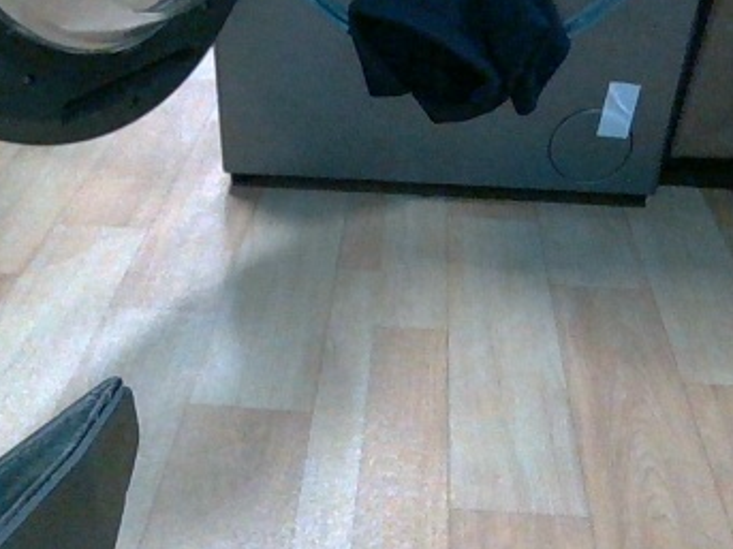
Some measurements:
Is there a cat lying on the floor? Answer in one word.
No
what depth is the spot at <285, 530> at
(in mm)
around 751mm
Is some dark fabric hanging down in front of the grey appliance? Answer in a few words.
Yes, it is
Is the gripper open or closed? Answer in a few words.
Can't tell from this view
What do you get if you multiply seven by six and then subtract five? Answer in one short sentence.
You get thirty-seven.
